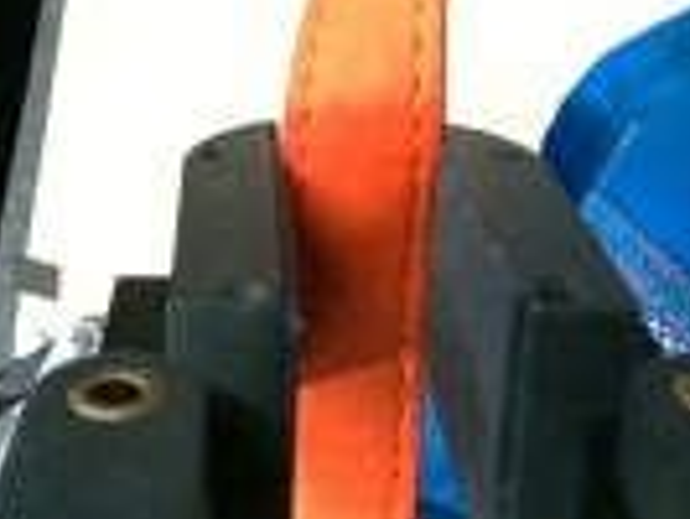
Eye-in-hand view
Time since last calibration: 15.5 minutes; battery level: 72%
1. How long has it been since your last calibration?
15.5 minutes
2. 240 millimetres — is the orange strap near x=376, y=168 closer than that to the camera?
Yes
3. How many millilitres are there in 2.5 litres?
2,500 millilitres
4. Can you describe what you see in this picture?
A stitched orange strap runs between two black gripper fingers, with blue fabric to the right and a bright white surface behind.
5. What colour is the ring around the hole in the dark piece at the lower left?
Brass or gold
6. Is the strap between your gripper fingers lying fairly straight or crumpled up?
Fairly straight
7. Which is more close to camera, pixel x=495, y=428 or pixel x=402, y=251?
Pixel x=495, y=428
